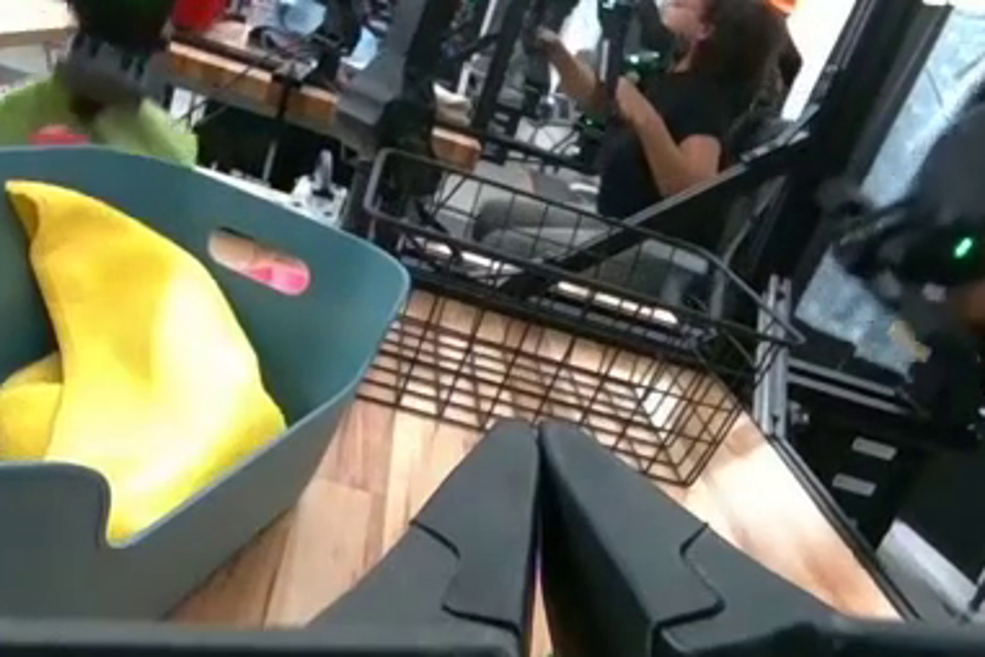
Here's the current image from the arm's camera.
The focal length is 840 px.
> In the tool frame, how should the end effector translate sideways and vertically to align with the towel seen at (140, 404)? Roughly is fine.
left by 15 cm / down by 10 cm
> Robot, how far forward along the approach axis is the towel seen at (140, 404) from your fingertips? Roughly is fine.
approximately 22 cm
